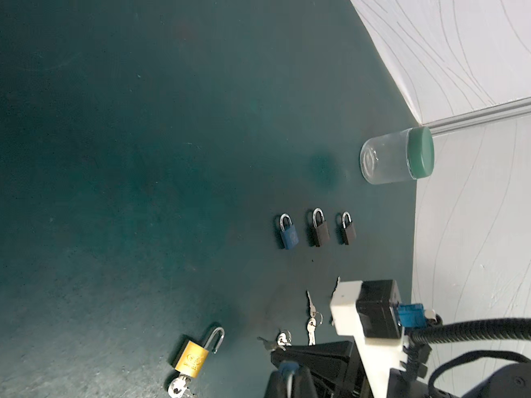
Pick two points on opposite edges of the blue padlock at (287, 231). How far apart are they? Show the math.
Physical span: about 4.3 cm
Endpoints: (282, 214), (293, 247)
Span in pixels = sqrt((293 - 282)^2 + (247 - 214)^2) = 35 px
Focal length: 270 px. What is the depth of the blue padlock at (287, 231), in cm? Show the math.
Depth = focal length * physical span / span in pixels = 270 * 4.3 / 35 = 33.2 cm
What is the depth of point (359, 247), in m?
0.520
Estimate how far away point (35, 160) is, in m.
0.177
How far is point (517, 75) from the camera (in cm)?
63.0
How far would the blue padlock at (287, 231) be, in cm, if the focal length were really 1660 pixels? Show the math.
Depth = focal length * physical span / span in pixels = 1660 * 4.3 / 35 = 203.9 cm
